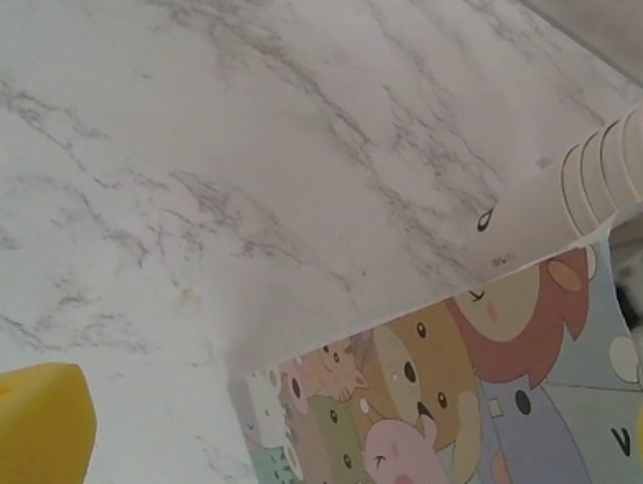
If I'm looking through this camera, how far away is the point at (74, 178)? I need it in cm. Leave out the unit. 36.4
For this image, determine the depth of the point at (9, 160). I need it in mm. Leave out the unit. 352
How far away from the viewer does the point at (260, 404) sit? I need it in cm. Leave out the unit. 34.0
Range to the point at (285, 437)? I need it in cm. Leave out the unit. 31.8
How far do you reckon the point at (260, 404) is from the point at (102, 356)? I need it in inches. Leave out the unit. 3.4
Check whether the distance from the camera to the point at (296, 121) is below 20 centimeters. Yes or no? No
